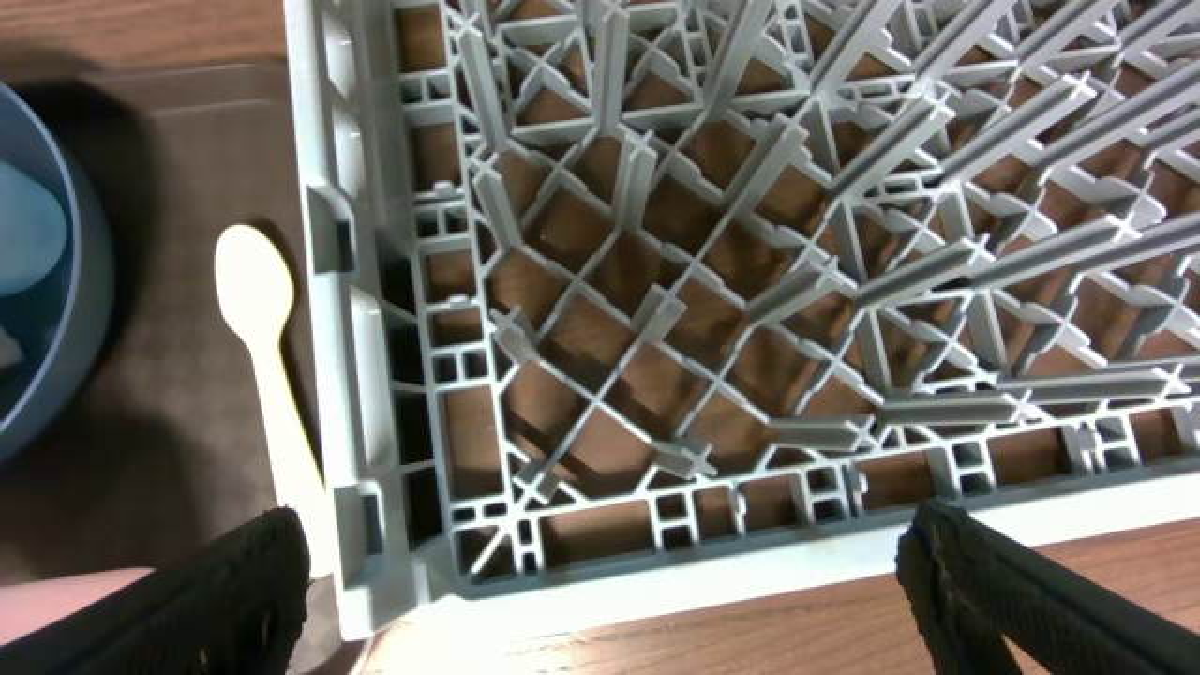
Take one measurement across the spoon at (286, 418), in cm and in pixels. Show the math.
Actual size ≈ 16.1 cm
Edges: (238, 226), (326, 575)
Size in pixels = √((326 − 238)² + (575 − 226)²) = 360 px
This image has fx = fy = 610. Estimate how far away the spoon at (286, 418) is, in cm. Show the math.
Depth = focal length × actual size ÷ size in pixels = 610 × 16.1 ÷ 360 = 27.3 cm
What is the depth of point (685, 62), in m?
0.29
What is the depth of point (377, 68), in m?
0.27
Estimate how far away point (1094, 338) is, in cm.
28.6
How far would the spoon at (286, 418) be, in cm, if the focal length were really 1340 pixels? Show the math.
Depth = focal length × actual size ÷ size in pixels = 1340 × 16.1 ÷ 360 = 59.9 cm
